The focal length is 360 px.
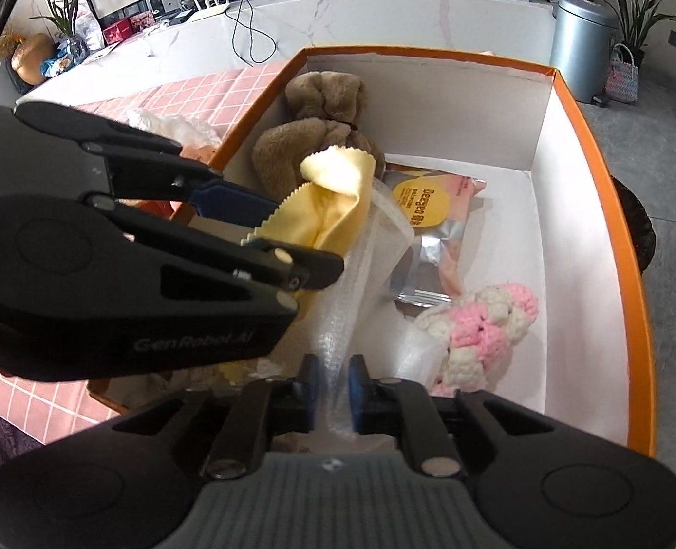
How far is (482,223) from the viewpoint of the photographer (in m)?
0.278

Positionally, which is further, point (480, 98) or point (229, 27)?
point (229, 27)

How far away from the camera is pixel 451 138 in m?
0.302

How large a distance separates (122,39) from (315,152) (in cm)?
205.1

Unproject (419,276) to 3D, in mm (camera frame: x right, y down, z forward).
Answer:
(53, 1, 232)

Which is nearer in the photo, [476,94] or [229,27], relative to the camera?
[476,94]

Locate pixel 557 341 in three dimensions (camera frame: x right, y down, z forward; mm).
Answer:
(138, 42, 197)

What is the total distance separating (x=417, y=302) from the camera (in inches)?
9.10

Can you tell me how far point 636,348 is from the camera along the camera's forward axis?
0.107 m

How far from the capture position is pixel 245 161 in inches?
8.23

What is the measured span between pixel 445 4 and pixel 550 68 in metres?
1.251

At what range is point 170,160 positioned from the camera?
14.9 centimetres

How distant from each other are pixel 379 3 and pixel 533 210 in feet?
4.291

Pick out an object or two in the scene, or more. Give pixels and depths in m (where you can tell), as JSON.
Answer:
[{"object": "box", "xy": [628, 260], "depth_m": 0.122}, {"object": "clear bubble-wrap bag", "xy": [365, 269]}, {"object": "flat snack packet", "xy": [432, 220], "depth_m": 0.240}]

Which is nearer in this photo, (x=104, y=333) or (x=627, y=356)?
(x=104, y=333)

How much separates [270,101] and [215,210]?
0.330ft

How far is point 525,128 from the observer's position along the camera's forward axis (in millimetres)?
269

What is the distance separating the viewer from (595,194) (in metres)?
0.156
